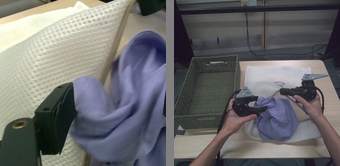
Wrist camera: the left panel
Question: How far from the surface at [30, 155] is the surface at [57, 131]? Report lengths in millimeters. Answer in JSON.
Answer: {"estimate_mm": 20}

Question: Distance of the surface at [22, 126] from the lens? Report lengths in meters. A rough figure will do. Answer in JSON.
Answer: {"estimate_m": 0.07}

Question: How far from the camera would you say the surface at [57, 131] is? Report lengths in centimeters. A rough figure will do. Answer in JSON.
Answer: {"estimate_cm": 7}

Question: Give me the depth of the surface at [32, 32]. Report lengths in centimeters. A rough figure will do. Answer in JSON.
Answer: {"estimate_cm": 37}

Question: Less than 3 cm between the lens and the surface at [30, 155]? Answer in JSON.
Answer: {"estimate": false}

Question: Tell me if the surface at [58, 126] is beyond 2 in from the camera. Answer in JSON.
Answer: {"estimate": true}

